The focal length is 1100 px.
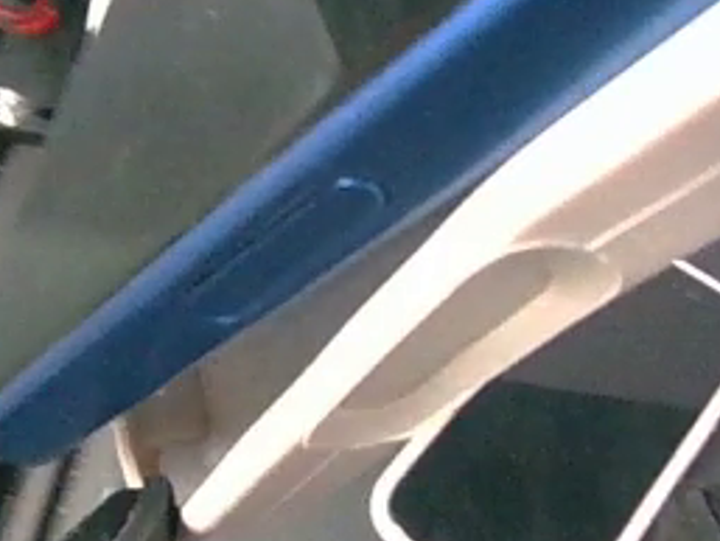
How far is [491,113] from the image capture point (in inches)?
2.85

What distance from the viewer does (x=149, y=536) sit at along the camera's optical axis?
86 mm

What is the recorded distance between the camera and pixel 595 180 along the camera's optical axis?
6.9cm

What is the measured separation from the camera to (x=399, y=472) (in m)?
0.37

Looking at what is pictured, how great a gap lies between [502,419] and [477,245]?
0.31 m

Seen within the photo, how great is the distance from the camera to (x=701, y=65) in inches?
2.52

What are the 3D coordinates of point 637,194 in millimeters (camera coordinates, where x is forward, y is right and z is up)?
(70, 18, 5)

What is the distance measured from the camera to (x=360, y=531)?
1.214 ft

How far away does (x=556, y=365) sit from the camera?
389mm

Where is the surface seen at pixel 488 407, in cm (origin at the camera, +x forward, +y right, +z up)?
(38.2, 4.4, -4.6)

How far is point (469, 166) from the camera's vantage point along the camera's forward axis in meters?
0.08

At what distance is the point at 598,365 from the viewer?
38.9 cm

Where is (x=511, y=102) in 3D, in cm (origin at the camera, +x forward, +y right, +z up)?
(7.2, 1.0, 1.1)
